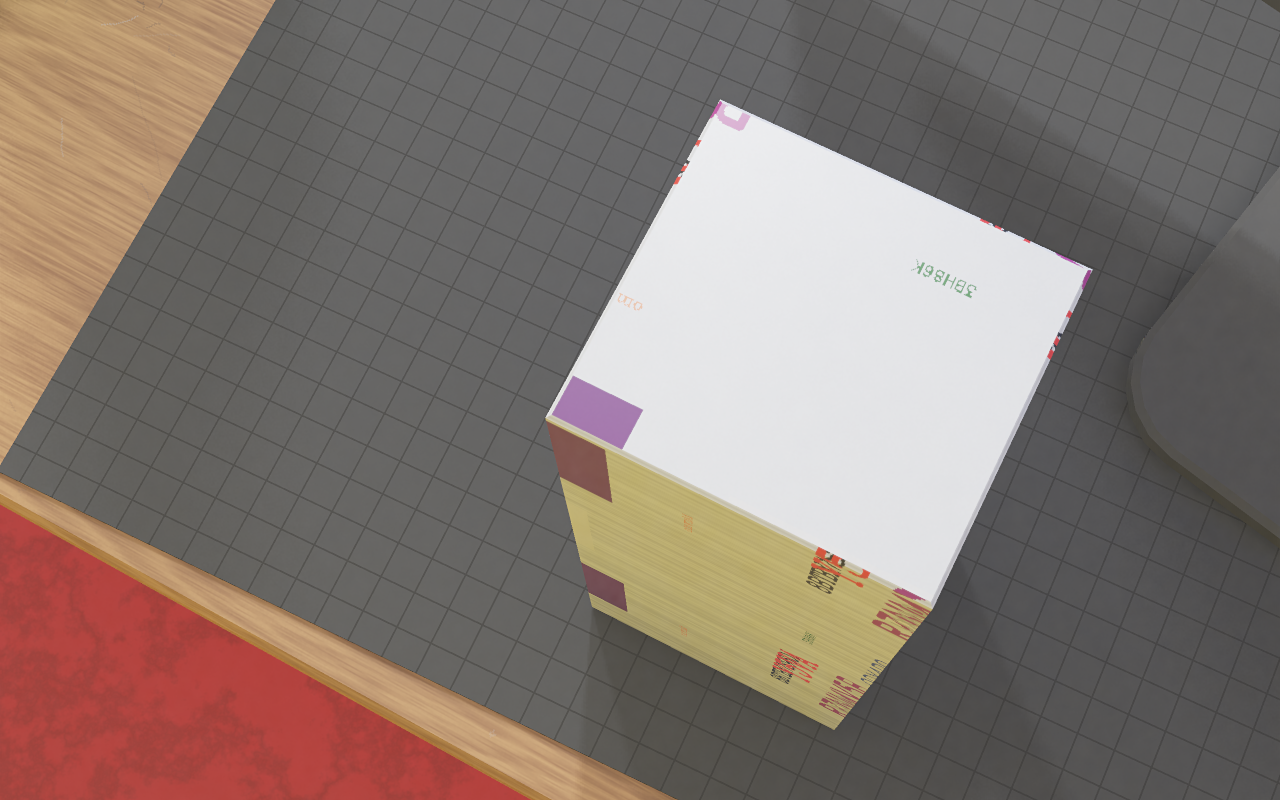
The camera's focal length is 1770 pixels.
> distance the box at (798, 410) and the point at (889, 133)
approximately 23.9 cm
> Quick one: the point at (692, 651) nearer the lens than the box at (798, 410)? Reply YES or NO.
NO
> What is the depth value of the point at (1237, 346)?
approximately 49.4 cm
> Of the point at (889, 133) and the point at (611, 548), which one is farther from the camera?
the point at (889, 133)
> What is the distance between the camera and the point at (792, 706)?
approximately 47.3 cm
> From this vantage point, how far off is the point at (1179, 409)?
approximately 48.9 cm
